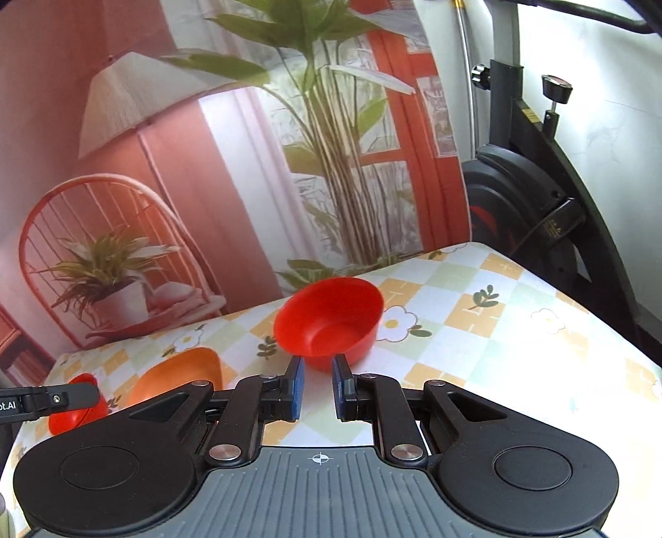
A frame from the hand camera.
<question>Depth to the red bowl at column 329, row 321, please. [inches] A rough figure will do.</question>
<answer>14 in</answer>
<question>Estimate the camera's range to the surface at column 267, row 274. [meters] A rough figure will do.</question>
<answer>0.58 m</answer>
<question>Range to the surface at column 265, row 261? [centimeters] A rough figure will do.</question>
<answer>57 cm</answer>
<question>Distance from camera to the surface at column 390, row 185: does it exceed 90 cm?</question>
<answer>no</answer>
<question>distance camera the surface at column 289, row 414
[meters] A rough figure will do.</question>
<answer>0.09 m</answer>
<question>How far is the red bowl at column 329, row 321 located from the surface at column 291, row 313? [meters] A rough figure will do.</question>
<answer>0.05 m</answer>
